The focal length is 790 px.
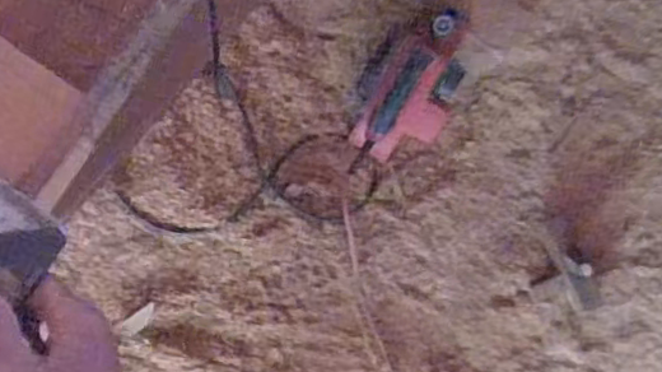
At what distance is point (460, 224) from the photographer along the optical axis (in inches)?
50.16

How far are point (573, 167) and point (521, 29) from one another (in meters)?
0.24

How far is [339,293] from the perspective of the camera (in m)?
1.26

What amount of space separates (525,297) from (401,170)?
10.94 inches

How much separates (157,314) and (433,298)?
0.43 m

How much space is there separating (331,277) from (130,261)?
1.034 feet

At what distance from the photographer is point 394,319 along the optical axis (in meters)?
1.25

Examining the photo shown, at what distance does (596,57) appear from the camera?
129.9cm

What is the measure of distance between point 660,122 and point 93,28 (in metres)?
0.99

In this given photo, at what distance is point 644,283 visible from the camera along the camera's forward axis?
125.7 centimetres

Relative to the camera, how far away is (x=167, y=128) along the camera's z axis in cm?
121.9

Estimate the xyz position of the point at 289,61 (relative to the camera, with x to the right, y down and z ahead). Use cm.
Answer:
(-6.7, -19.6, 127.3)

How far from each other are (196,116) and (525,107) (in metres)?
0.52

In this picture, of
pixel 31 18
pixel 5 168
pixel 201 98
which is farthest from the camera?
pixel 201 98

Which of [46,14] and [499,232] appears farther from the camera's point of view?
[499,232]

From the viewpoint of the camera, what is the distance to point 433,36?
1.20 meters

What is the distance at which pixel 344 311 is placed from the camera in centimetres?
125.5

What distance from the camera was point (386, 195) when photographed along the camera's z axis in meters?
1.27

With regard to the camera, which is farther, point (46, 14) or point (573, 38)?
point (573, 38)

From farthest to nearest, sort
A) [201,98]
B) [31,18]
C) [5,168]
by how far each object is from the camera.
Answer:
[201,98]
[31,18]
[5,168]

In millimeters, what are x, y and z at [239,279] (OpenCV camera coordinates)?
(-145, 148, 1241)

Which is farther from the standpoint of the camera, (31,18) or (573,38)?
(573,38)

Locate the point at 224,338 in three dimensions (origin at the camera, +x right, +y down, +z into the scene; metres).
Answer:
(-0.167, 0.239, 1.226)
